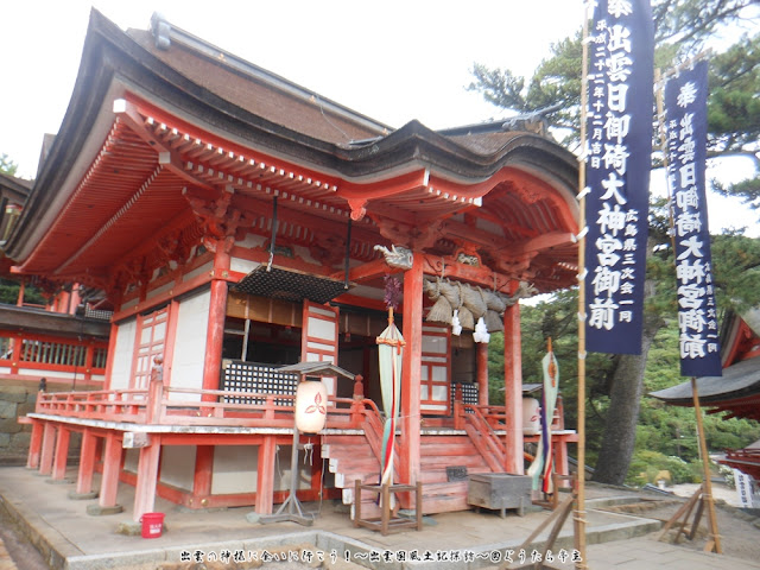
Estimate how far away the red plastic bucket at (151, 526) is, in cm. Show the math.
Edges: (152, 512), (152, 538)
Real span ≈ 32.1 cm
Apparent span = 538 − 512 = 26 px
Focal length ≈ 520 px
Depth = focal length × real span / apparent span = 520 × 32.1 / 26 = 642.0 cm
